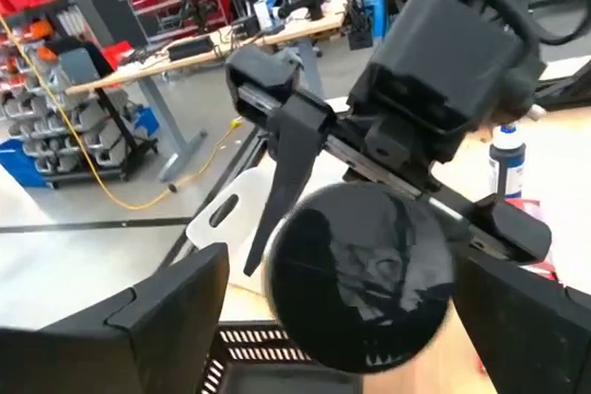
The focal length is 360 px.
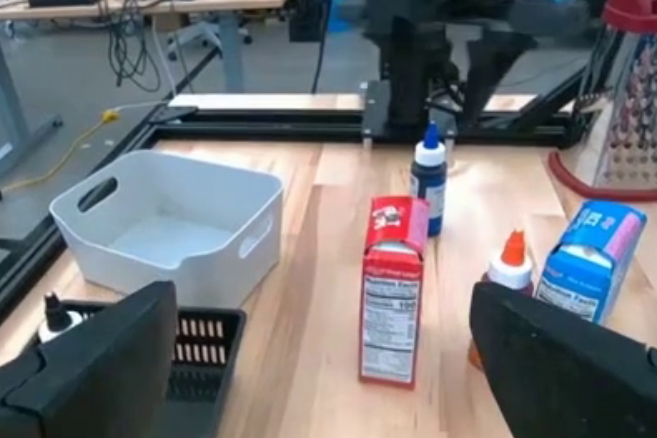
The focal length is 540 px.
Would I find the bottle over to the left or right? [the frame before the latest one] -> Right.
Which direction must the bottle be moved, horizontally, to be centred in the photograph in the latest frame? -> Left.
